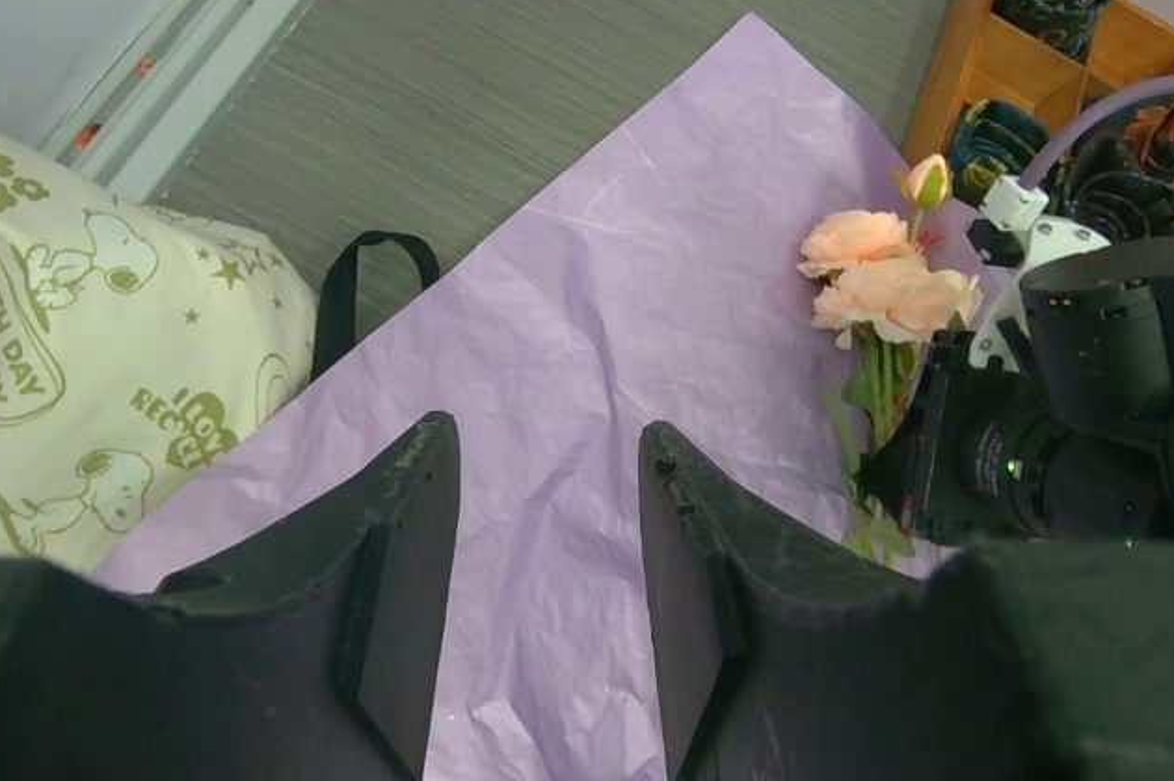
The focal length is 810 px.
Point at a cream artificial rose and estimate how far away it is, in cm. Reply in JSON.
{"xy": [862, 237], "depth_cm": 46.6}
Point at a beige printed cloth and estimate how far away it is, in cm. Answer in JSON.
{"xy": [40, 339], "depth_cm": 29.1}
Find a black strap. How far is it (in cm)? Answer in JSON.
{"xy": [335, 305], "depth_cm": 39.1}
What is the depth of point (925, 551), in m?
0.453
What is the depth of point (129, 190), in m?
0.441
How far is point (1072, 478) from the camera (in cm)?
29.4
